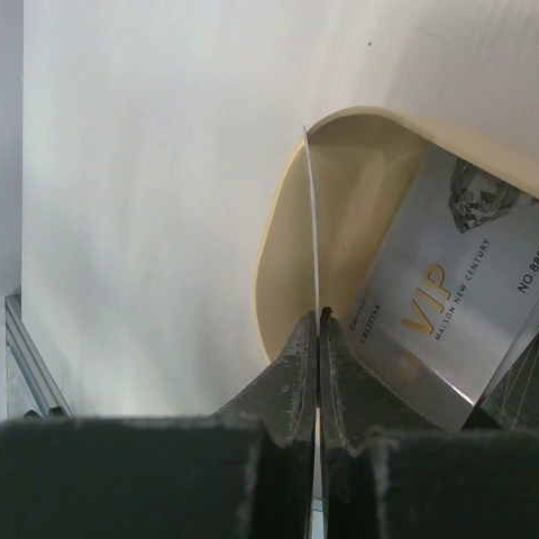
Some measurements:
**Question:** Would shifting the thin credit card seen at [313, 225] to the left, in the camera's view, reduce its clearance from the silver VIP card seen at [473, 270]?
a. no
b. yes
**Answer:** a

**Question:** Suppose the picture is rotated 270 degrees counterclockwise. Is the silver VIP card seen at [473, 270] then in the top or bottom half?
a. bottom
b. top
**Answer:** a

